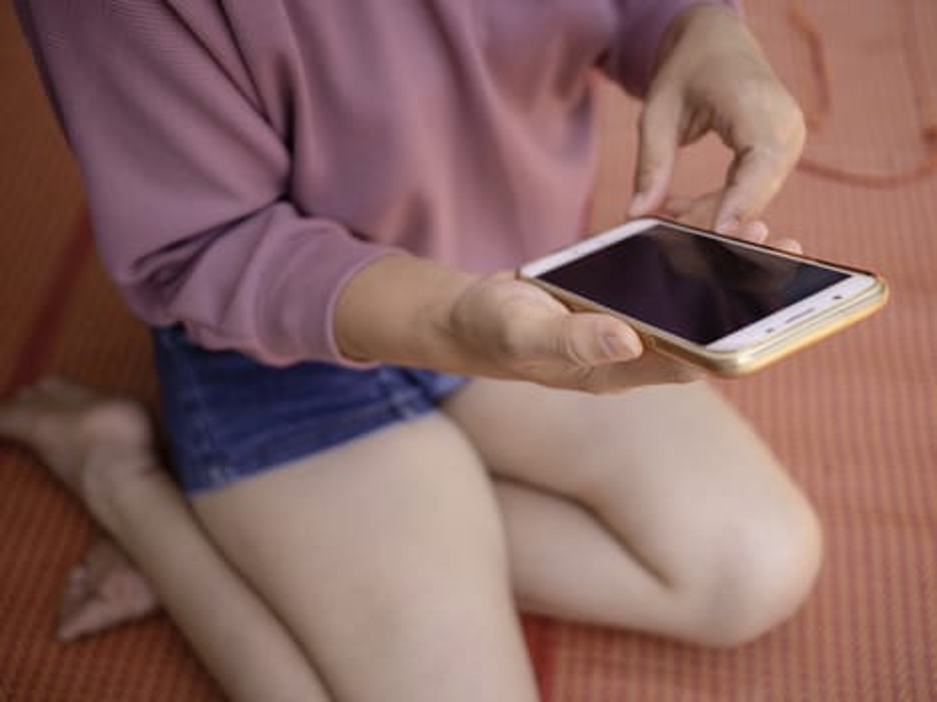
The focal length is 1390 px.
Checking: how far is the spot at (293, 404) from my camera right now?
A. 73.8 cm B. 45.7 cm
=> A.
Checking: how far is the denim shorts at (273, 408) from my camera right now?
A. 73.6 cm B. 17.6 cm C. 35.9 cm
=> A.
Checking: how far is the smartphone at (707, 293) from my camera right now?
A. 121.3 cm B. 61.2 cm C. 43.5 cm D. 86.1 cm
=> B.
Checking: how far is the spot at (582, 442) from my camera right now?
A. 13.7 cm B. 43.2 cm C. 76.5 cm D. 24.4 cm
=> C.
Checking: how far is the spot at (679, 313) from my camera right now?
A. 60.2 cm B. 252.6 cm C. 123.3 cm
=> A.
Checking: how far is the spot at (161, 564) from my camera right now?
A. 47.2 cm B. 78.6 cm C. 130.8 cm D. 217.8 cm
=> B.
